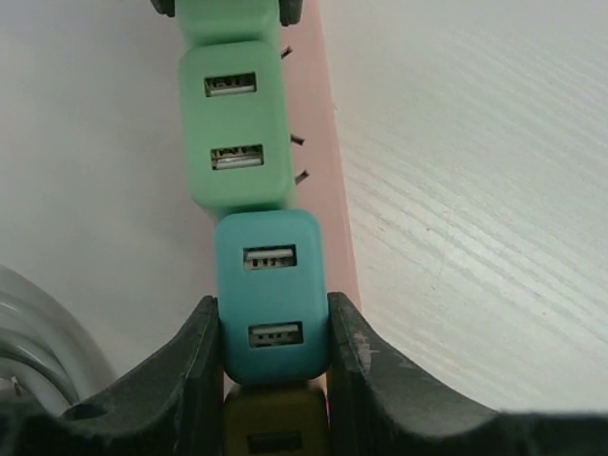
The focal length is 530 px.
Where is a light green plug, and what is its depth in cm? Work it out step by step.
Position in the image: (230, 73)
Edges: (227, 43), (245, 210)
Size in pixels = sqrt((245 - 227)^2 + (210 - 43)^2) = 168 px
Actual size: about 4.0 cm
Distance from the camera = focal length * actual size / size in pixels = 530 * 4.0 / 168 = 12.6 cm
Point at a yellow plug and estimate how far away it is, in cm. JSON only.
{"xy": [276, 452], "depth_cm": 11.9}
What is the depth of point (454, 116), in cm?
20.0
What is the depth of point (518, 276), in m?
0.195
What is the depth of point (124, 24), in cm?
20.3
